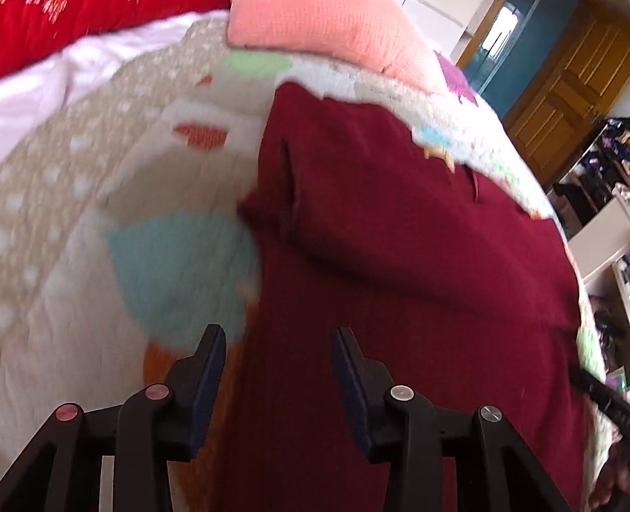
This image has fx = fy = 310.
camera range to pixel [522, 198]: 399 millimeters
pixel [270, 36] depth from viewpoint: 336 millimeters
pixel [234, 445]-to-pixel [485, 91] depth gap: 2381 millimeters
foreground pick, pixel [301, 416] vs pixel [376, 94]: pixel [301, 416]
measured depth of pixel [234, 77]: 299 millimeters
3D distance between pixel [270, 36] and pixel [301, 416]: 422 millimeters
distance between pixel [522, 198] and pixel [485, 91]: 2981 millimeters
